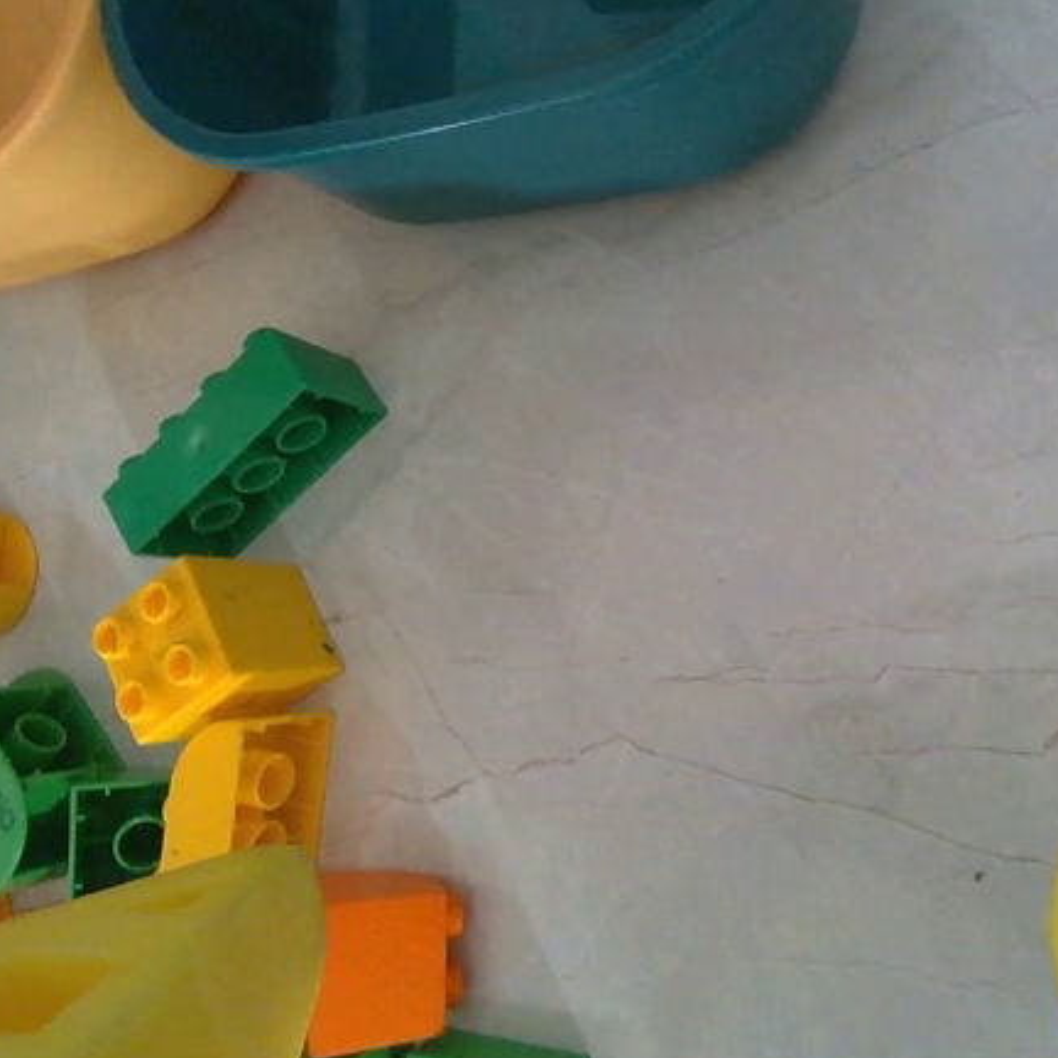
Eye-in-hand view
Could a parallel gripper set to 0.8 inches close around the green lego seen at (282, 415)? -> No.
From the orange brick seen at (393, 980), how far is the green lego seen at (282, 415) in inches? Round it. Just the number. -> 5
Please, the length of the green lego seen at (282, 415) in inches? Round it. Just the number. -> 3
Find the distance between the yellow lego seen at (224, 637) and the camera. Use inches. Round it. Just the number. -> 8
